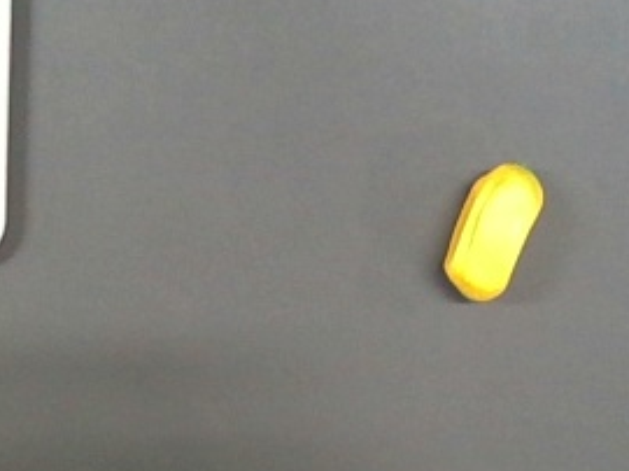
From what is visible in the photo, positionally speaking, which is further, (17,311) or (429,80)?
(17,311)

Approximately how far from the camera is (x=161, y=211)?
571 mm

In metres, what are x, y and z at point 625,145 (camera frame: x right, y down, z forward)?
(0.188, -0.054, 0.548)

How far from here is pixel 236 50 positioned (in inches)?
21.84

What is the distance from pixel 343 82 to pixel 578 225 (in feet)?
0.554

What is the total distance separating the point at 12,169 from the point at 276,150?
0.550 ft

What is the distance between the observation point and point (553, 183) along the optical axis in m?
0.553

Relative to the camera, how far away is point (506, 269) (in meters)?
0.523

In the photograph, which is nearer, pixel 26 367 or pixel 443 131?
pixel 443 131

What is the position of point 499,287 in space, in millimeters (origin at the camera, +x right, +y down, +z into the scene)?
(109, 31, 526)

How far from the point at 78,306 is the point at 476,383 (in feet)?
0.862

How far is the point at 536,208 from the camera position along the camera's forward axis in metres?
0.523

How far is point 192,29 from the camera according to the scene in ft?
1.820

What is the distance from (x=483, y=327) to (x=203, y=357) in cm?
18.1

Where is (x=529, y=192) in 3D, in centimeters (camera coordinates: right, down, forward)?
(12.4, -2.4, 51.9)

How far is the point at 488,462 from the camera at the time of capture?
58.0 cm

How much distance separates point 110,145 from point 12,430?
0.204m

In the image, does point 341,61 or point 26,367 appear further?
point 26,367

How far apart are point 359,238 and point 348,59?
0.358 ft

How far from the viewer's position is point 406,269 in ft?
1.858

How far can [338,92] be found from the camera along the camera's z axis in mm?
554
